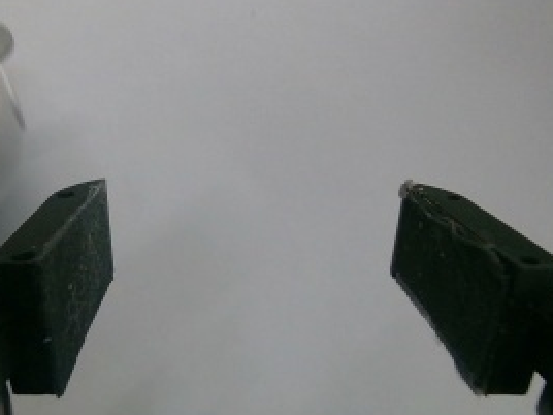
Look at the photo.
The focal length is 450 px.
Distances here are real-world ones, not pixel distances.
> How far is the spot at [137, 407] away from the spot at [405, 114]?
0.243m
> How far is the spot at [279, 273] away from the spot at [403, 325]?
0.064m
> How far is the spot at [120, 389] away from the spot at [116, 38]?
0.208m
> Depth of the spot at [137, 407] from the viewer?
0.160m
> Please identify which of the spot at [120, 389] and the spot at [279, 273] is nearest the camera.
the spot at [120, 389]
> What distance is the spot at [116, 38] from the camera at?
0.270m
